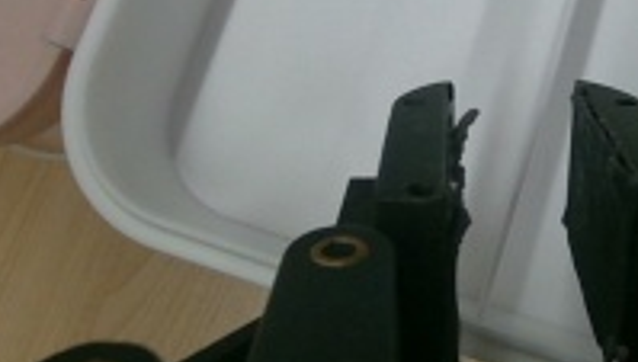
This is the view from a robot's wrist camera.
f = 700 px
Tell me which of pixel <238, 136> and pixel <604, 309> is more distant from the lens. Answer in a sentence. Of the pair pixel <238, 136> and pixel <604, 309>, the one farther out is pixel <238, 136>.
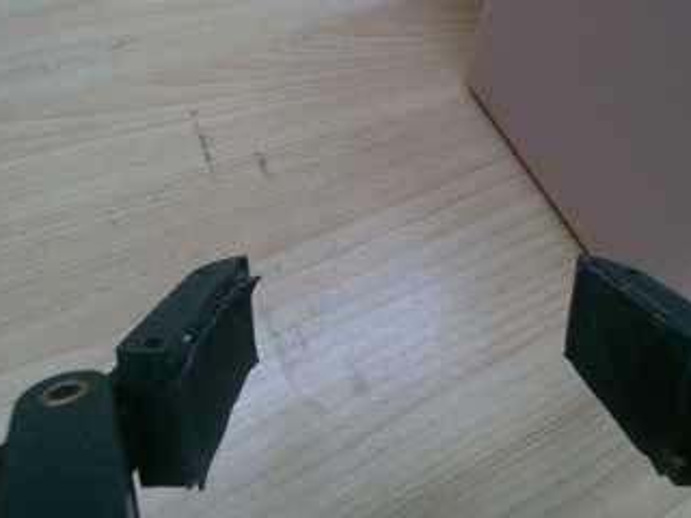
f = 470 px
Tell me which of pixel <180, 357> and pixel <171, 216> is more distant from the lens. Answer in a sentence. Of the pair pixel <180, 357> and pixel <171, 216>, the one farther out is pixel <171, 216>.
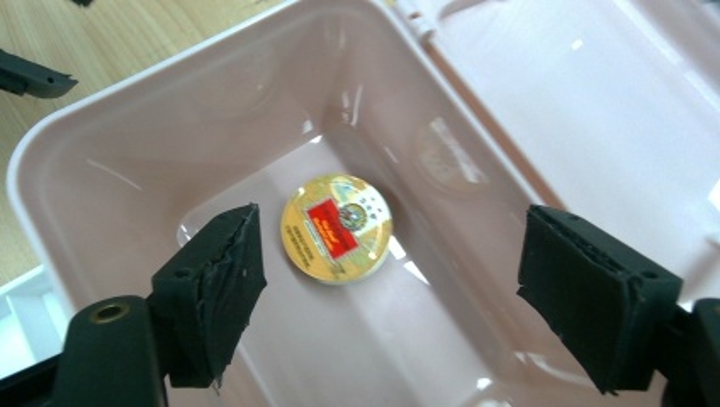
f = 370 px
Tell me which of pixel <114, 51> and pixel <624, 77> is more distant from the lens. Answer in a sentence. Of the pair pixel <114, 51> and pixel <624, 77>, the one farther out is pixel <114, 51>.
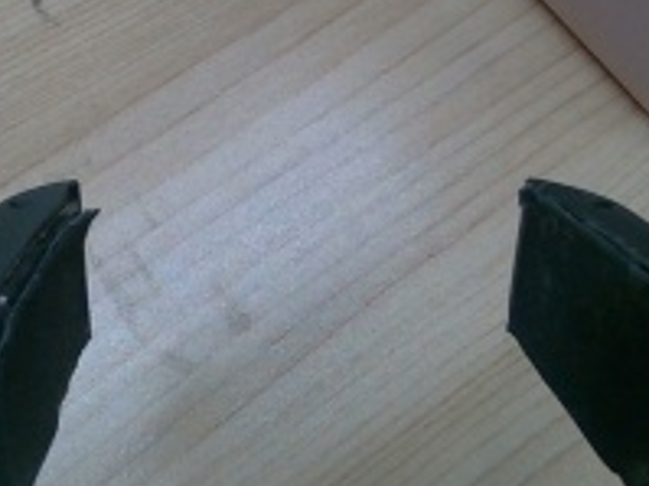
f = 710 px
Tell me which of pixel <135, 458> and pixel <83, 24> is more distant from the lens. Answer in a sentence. Of the pair pixel <135, 458> and pixel <83, 24>, the one farther out is pixel <83, 24>.
